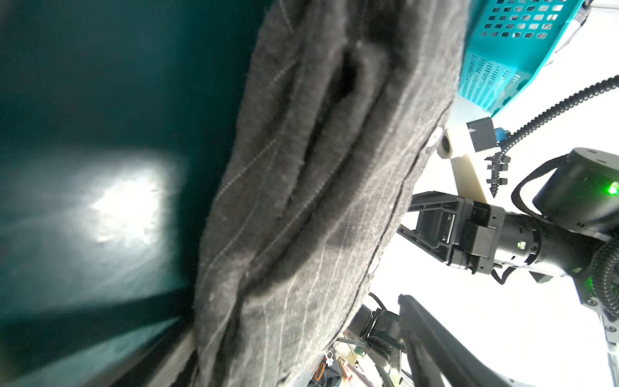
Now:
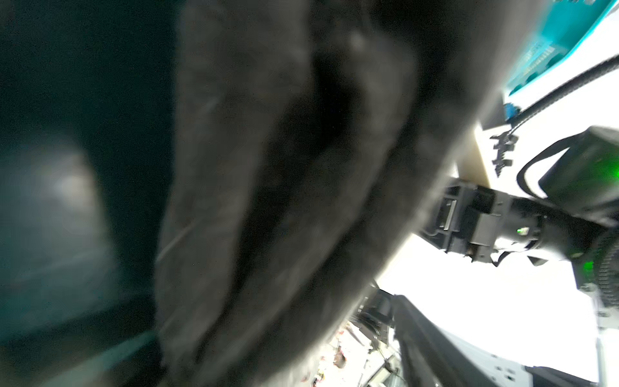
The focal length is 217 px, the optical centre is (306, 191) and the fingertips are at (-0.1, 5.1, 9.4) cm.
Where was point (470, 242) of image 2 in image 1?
[470, 253]
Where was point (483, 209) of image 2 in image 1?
[481, 223]
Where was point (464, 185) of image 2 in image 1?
[462, 200]
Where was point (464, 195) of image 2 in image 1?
[463, 210]
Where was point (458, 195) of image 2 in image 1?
[457, 210]
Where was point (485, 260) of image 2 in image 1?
[485, 271]
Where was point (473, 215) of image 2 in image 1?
[471, 228]
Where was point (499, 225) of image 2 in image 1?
[495, 237]
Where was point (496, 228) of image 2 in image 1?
[493, 240]
